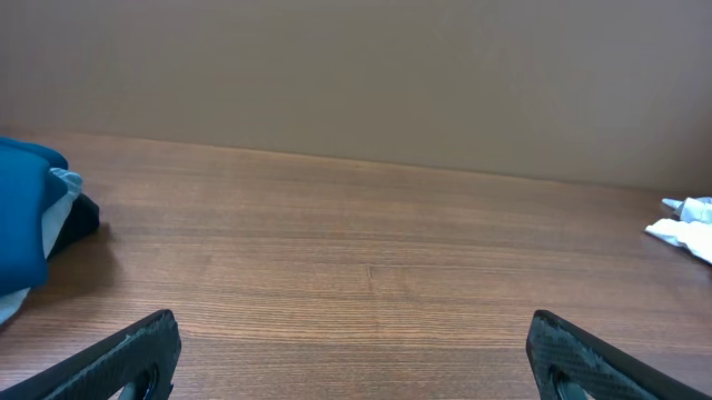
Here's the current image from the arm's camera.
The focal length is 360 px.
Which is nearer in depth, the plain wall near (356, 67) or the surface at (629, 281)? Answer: The surface at (629, 281) is in front.
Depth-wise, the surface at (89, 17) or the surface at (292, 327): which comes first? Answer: the surface at (292, 327)
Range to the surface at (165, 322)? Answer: Roughly 8.9 cm from the viewpoint.
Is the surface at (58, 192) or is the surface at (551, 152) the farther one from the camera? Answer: That would be the surface at (551, 152).
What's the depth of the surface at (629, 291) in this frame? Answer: It's roughly 41.8 cm from the lens.
